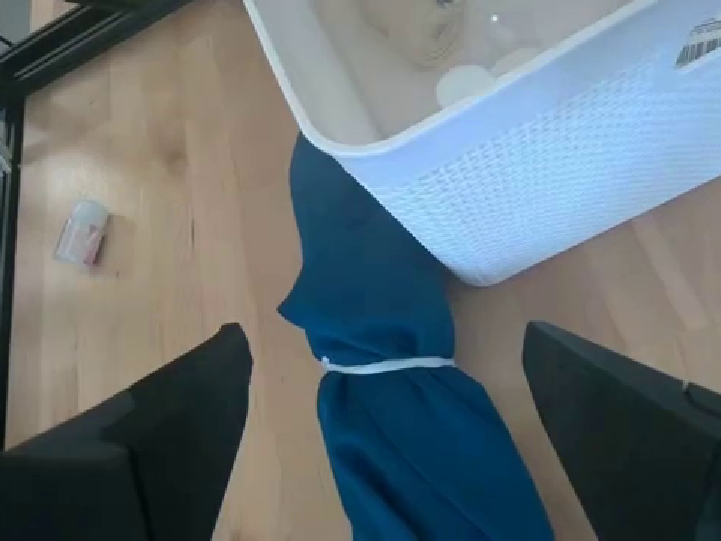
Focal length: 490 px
Looking at this photo, what's the depth of the spot at (247, 47)? [cm] Just the number. 47.8
Looking at this photo, what's the depth of the spot at (11, 71)? [cm] Just the number. 58.0
Looking at this photo, what's the depth of the spot at (660, 87)? [cm] Just the number. 16.1
Looking at this photo, what's the depth of the spot at (648, 143)? [cm] Just the number. 20.5
Looking at this photo, what's the depth of the spot at (658, 268)? [cm] Just the number. 29.6
